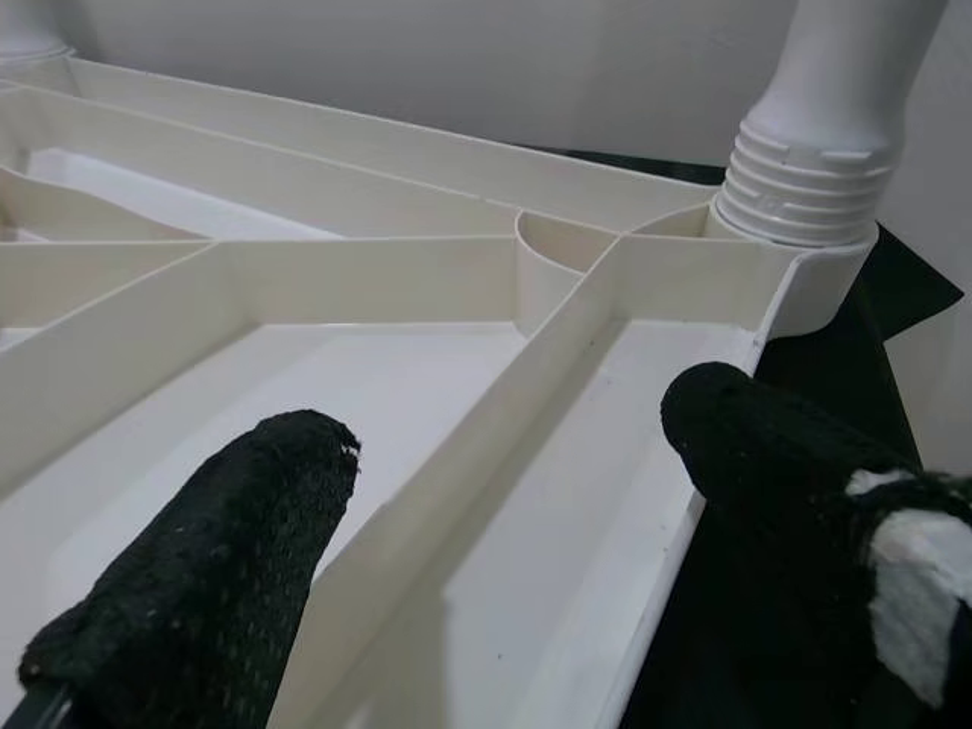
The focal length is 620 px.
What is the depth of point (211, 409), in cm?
19.5
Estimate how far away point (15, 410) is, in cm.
15.3
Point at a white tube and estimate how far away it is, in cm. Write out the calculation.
Location: (822, 140)
Edges: (767, 90), (902, 135)
Apparent size = sqrt((902 - 767)**2 + (135 - 90)**2) = 142 px
Physical size ~ 4.4 cm
Distance from the camera = focal length * physical size / apparent size = 620 * 4.4 / 142 = 19.2 cm
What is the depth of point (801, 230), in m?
0.208
